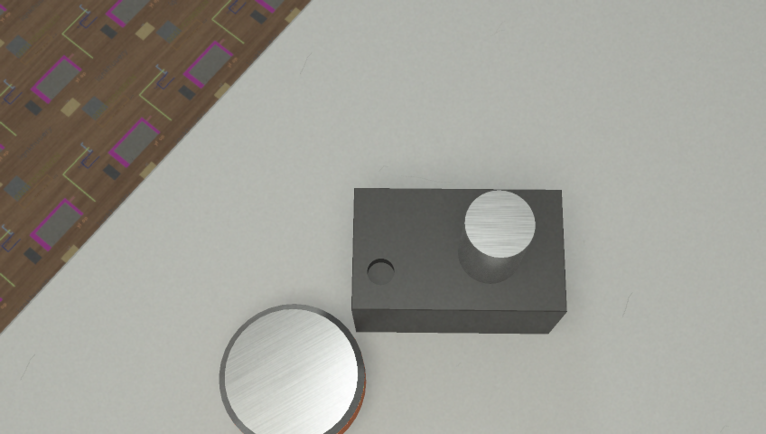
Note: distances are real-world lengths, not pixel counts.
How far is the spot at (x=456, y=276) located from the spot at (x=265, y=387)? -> 0.13 meters
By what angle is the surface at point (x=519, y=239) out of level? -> 0°
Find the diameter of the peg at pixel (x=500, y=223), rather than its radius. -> 0.04 meters
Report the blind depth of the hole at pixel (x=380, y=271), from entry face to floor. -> 0.01 meters
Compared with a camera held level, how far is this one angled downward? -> 73°
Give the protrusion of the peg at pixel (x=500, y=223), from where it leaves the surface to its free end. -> 0.06 meters
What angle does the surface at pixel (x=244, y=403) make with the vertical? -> 90°
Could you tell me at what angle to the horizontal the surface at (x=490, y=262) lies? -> 90°
